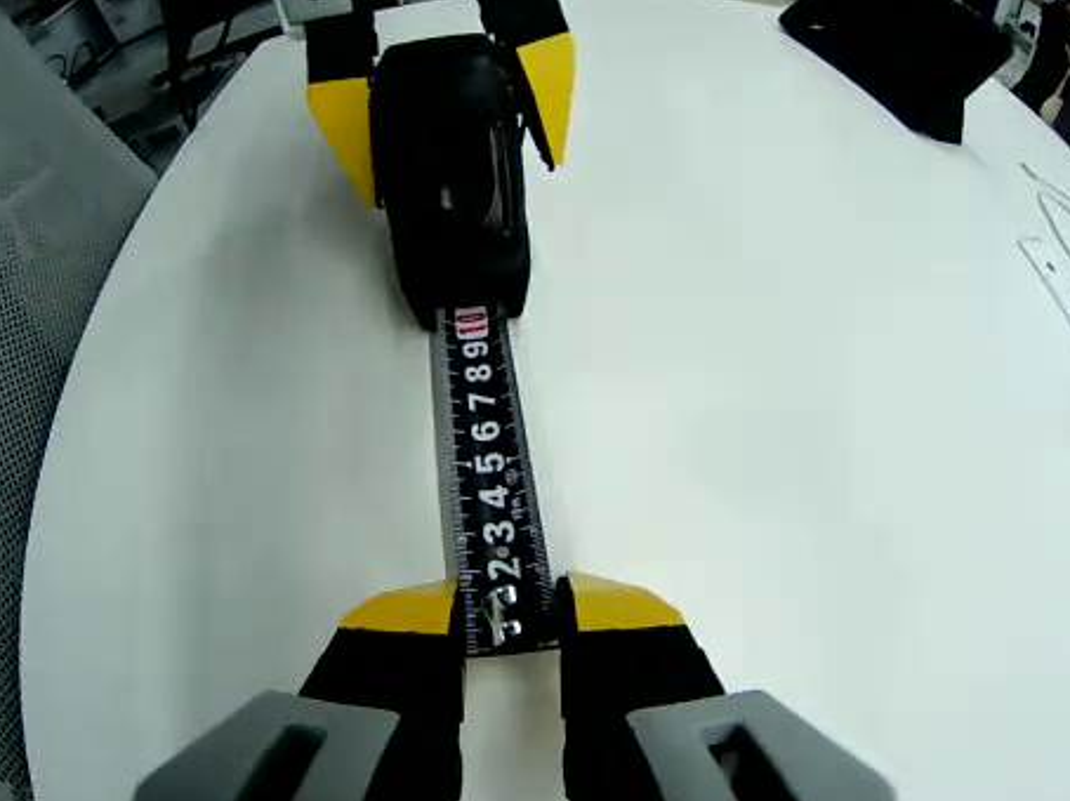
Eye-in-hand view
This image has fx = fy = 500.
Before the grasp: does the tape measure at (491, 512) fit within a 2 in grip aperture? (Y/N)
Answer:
Y
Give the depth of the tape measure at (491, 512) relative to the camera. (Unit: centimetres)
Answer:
12.7 cm
